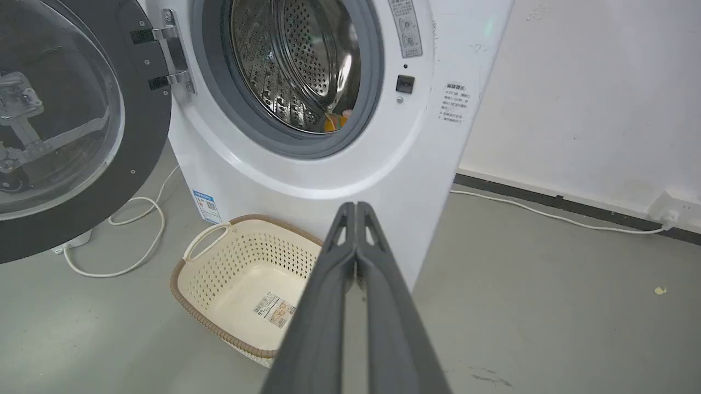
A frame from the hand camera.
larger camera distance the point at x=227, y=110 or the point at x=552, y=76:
The point at x=552, y=76
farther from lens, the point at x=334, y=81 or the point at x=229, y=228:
The point at x=334, y=81
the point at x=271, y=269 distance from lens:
676 millimeters
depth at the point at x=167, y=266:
678 millimeters
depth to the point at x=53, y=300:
594 millimeters
